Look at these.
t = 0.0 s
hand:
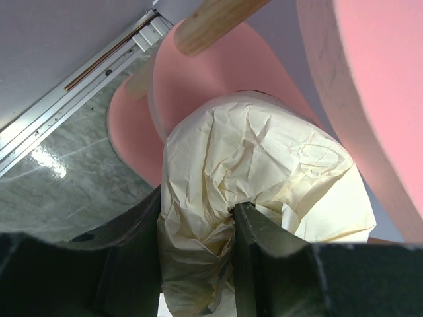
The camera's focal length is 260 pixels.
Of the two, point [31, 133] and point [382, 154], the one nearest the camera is point [382, 154].
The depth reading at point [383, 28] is 10.2 centimeters.
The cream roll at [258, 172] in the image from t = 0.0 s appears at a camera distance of 11.5 centimeters.
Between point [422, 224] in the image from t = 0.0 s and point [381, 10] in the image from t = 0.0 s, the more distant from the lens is point [422, 224] in the image from t = 0.0 s.
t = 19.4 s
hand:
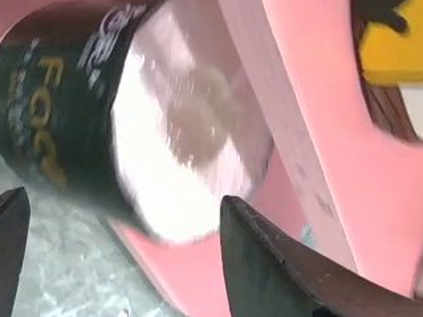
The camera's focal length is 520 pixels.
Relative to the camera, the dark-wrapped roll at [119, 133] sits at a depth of 17.7 centimeters.
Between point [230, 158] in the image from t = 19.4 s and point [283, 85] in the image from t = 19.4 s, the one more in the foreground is point [283, 85] in the image from t = 19.4 s.
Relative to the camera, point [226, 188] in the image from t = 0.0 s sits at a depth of 11.6 centimeters.
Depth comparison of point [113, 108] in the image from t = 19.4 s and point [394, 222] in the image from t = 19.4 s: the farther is point [394, 222] in the image from t = 19.4 s.
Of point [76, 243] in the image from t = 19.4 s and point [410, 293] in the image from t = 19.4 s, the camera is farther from point [76, 243] in the image from t = 19.4 s.
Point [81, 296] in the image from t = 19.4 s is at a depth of 34.5 centimeters.
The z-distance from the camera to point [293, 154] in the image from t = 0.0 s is 11.6 centimeters.
